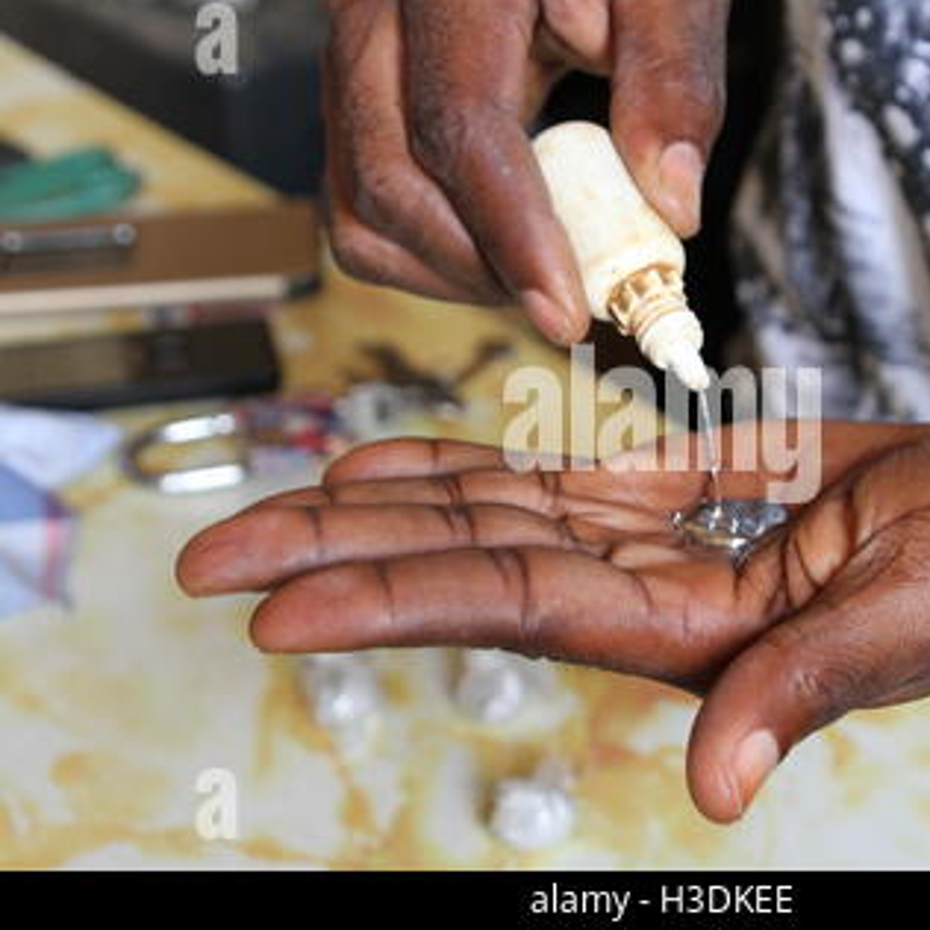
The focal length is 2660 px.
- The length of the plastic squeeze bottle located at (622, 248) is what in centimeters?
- I'd guess 6.0 cm.
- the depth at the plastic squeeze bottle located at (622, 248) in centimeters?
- Close to 53.6 cm.
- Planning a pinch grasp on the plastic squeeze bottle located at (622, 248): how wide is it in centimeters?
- Roughly 2.0 cm.
